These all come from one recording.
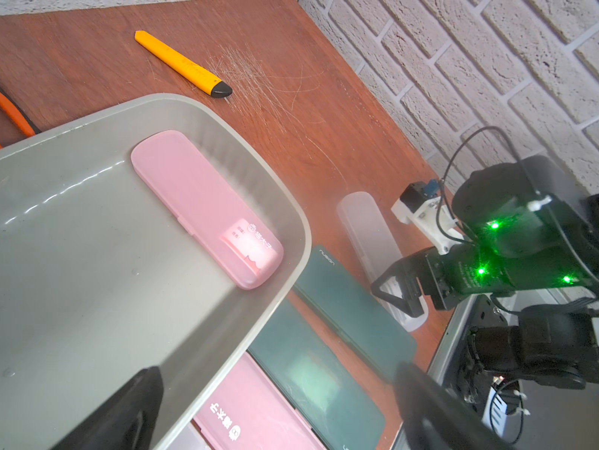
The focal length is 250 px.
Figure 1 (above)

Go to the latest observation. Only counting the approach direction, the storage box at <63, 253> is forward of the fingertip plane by 151 millimetres.
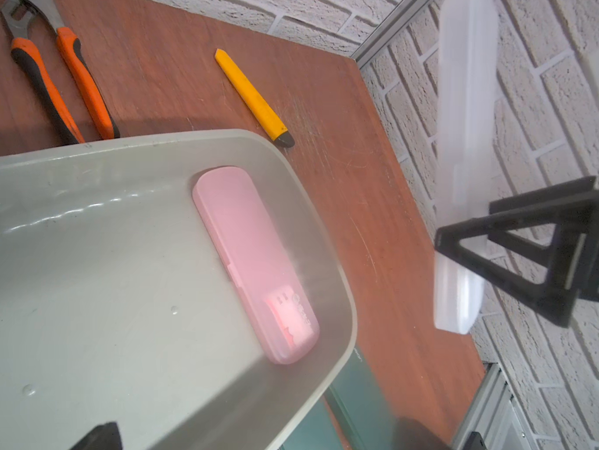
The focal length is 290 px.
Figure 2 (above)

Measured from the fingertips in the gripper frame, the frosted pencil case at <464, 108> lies 130 millimetres to the right, 86 millimetres up and 146 millimetres forward.
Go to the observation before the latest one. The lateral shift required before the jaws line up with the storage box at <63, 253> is 215 millimetres to the left.
